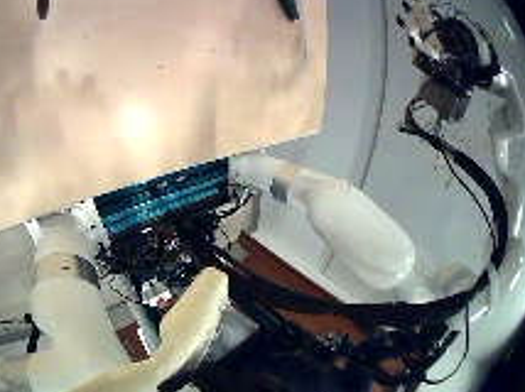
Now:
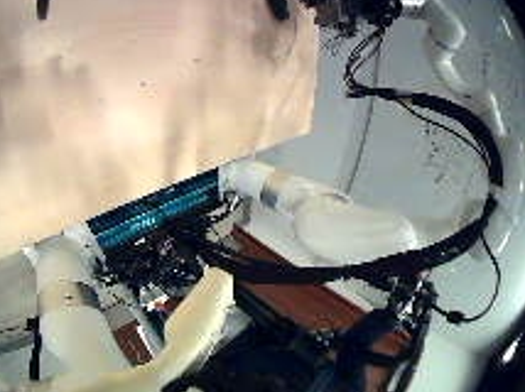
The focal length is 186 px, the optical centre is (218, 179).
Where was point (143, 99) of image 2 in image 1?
[160, 81]
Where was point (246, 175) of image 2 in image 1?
[256, 168]
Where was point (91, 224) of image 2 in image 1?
[99, 205]
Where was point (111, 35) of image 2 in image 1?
[134, 20]
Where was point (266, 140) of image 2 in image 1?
[276, 136]
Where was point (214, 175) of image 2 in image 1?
[224, 166]
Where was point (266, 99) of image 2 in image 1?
[277, 94]
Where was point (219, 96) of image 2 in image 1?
[232, 87]
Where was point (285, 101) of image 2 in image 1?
[296, 99]
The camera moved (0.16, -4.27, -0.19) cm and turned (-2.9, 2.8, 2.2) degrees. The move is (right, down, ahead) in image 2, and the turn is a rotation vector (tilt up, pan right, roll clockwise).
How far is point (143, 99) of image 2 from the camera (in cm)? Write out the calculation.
In image 1: (160, 81)
Lens distortion: too large to triangulate
Depth by eye ≈ 24.8 cm
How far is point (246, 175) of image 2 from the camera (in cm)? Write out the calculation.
In image 1: (256, 168)
Lens distortion: small
With the camera's turn undone = (256, 168) rotated by (2.9, -2.8, -2.2) degrees = (246, 157)
Shift in y = 157 − 175 = -18 px
Pixels from centre = 157 − 179 = -22 px
Depth = (focal length × move down − pixels from centre × move ahead) / shift = (186 × (-4.27) − (-22) × (-0.19)) / (-18) = (-794.22 − 4.18) / (-18) = -798.4 / (-18) = 44.4 cm
